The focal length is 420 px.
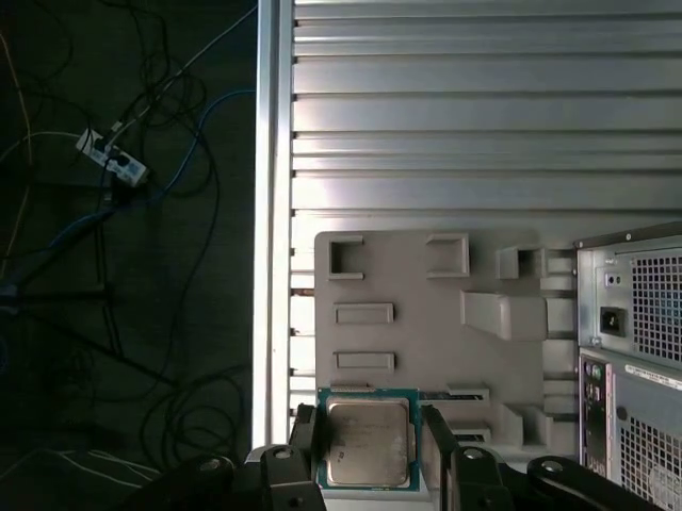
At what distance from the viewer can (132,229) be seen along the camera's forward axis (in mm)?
1287

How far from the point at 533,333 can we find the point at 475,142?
22.6 centimetres

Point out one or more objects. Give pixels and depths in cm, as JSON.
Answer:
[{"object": "cpu", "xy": [368, 437], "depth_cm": 14.8}, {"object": "fixture tray", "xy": [426, 318], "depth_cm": 40.6}]

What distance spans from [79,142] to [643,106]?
1426 millimetres

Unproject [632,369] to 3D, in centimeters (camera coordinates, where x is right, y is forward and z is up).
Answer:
(22.1, 31.7, -8.3)

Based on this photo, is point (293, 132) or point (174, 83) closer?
point (293, 132)

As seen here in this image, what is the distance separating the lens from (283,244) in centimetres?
42.4

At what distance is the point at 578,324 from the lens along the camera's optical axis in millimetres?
405

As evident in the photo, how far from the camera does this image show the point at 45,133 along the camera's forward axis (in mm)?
1301

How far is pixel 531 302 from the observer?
0.268 meters

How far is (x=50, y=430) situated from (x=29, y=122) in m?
0.961

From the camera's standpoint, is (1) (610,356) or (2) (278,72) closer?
(1) (610,356)

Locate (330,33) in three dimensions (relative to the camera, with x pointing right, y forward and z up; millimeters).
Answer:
(-11, 433, 236)

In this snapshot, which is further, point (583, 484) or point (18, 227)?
point (18, 227)

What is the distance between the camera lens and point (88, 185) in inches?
50.39

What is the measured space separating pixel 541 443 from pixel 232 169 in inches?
44.90

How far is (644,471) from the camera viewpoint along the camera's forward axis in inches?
12.08

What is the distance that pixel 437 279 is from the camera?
0.407 metres
